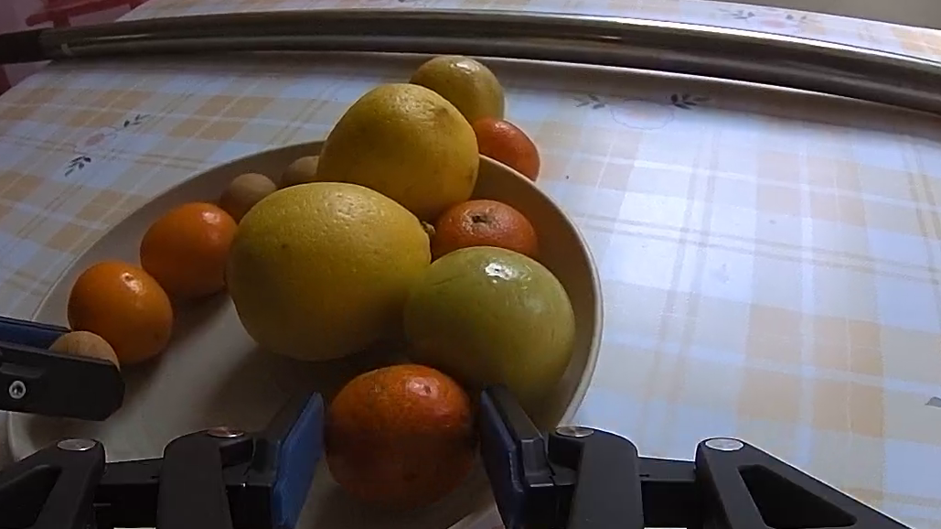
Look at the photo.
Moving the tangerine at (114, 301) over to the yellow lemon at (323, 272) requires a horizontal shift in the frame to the right.
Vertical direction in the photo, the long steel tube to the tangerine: down.
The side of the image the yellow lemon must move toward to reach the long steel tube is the right.
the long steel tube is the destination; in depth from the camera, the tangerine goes farther
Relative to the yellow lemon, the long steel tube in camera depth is farther.
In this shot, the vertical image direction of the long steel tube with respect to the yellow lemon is up.
